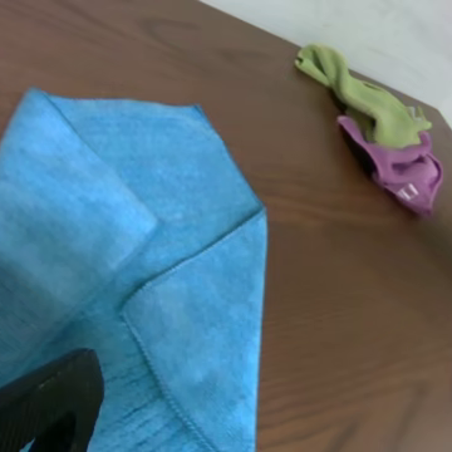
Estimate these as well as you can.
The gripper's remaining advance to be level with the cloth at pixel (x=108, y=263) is 151 mm.
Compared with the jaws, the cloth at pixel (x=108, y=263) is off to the left.
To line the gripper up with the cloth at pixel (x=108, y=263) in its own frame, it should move 112 mm to the left and 62 mm down.
